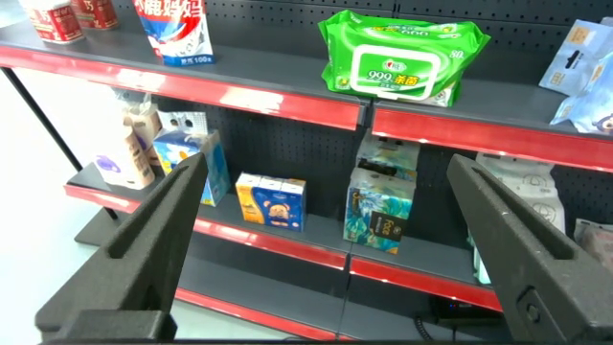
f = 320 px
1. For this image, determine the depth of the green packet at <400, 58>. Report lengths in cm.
42 cm
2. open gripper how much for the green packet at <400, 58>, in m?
0.11 m
